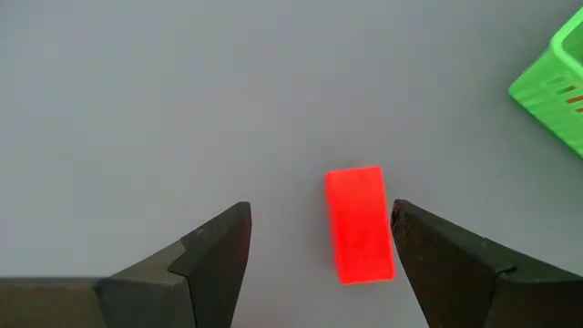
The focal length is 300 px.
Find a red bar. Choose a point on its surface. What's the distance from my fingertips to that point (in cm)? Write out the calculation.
Where the fingertips would meet: pixel (321, 218), depth ≈ 11.0 cm
Red bar: pixel (359, 224), depth ≈ 15.8 cm
Forward = object depth - fingertip depth = 15.8 - 11.0 = 4.8 cm
Right of the fingertips ≈ 2.5 cm
Down from the fingertips ≈ 1.2 cm
Straight-line distance = sqrt(forward^2 + right^2 + down^2) = sqrt(4.8^2 + 2.5^2 + 1.2^2) = 5.5 cm
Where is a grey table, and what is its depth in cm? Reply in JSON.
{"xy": [182, 108], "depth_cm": 20.1}
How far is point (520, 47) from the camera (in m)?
0.205
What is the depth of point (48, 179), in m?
0.194
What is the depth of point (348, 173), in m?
0.162
